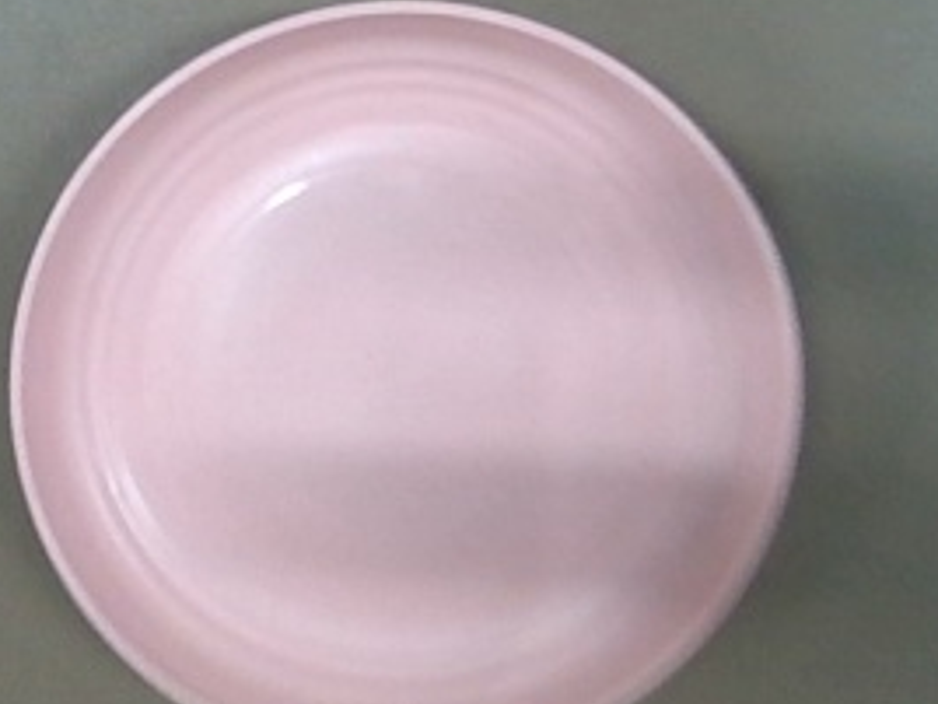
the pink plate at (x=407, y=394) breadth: 20.3 centimeters.
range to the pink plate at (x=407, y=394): 36.5 centimeters.
